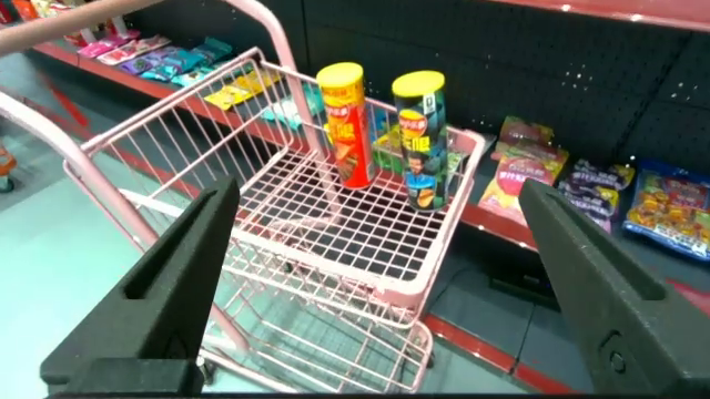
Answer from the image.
(1) How distant is the spot at <85, 278> from the spot at <19, 165> in inches?
Solution: 35.9 inches
(2) Which object, the spot at <19, 165> or the spot at <412, 381>, has more distance to the camera?
Solution: the spot at <19, 165>
(3) I'd like to know how much farther the spot at <115, 90> is than the spot at <85, 278> from where the camera is. Measure in inches.
Solution: 31.0 inches
(4) From the camera's point of view, which is nearer: the spot at <464, 290> or the spot at <516, 221>?
Solution: the spot at <516, 221>
(5) Checking: how far is the spot at <500, 292> from the spot at <464, 290> in inches?
Solution: 4.1 inches
